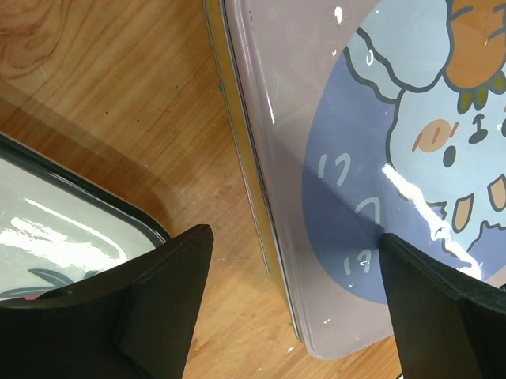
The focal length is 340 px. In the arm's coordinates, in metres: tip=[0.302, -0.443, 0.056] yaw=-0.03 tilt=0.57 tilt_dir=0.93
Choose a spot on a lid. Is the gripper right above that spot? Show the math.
Lid: at (432, 110)
Spot straight below the gripper: (293, 235)
Error right in the picture ≈ 0.046 m
Error up in the picture ≈ 0.055 m
Picture right, in the arm's axes = (cos(yaw), sin(yaw)) = (cos(-0.03), sin(-0.03)) = (1.000, -0.030)
Picture up, in the arm's axes = (-sin(yaw), cos(yaw)) = (0.030, 1.000)
Move = error right · picture right + error up · picture up = 0.046 · (1.000, -0.030) + 0.055 · (0.030, 1.000) = (0.048, 0.054) m
Goal = tip + move = (0.302, -0.443) + (0.048, 0.054) = (0.350, -0.389) m
Length of the move = √(0.048² + 0.054²) = 0.072 m
Lined up (within 0.02 m)? 0.072 ≥ 0.02, so no
